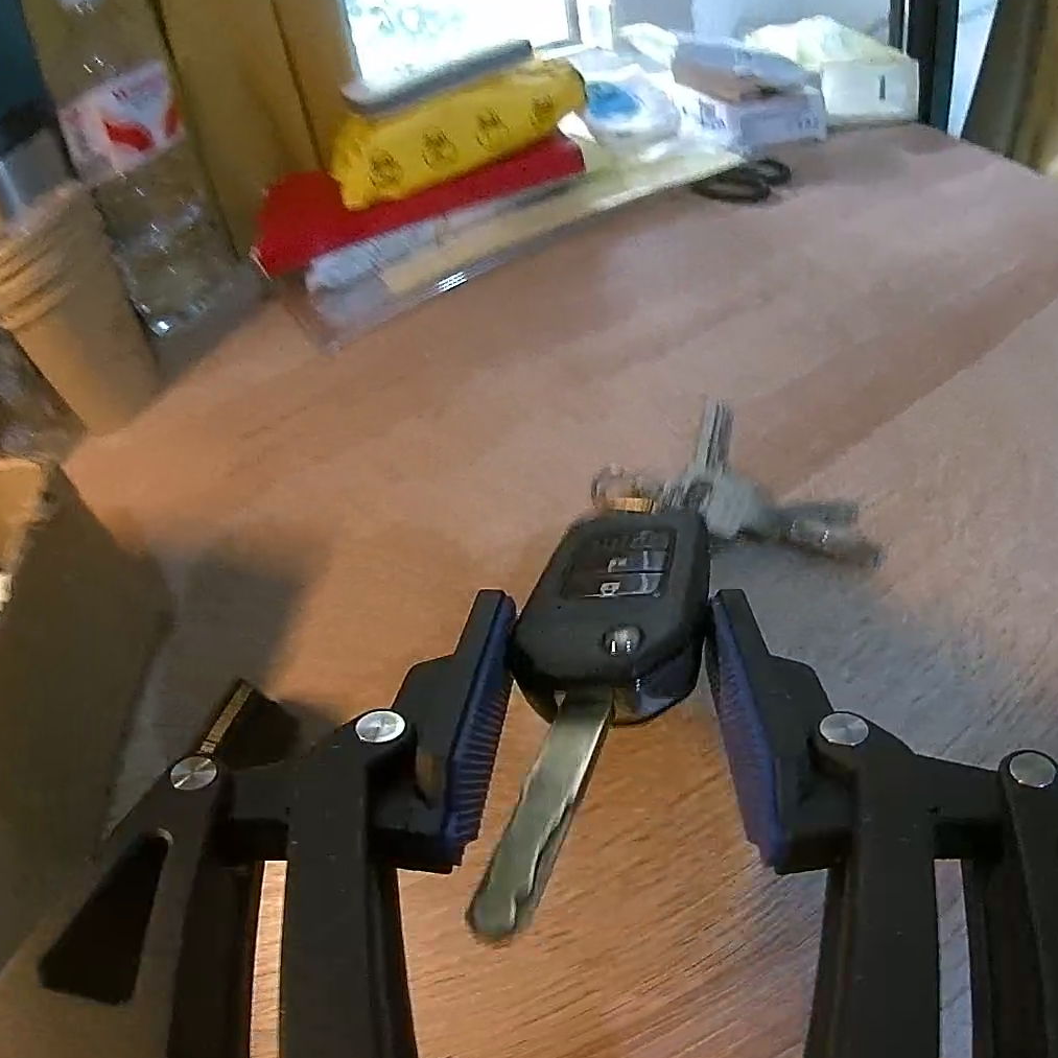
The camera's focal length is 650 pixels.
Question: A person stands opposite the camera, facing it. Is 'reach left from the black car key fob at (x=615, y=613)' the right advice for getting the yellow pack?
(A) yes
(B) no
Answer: (B) no

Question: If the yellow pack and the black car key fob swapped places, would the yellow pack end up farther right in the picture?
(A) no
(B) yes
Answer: (B) yes

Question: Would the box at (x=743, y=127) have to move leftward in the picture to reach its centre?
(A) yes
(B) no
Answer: (A) yes

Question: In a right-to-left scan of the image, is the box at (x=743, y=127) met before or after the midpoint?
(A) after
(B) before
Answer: (B) before

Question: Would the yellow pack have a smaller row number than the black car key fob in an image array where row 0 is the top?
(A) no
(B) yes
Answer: (B) yes

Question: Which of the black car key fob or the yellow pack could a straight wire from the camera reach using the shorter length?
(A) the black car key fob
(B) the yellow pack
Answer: (A) the black car key fob

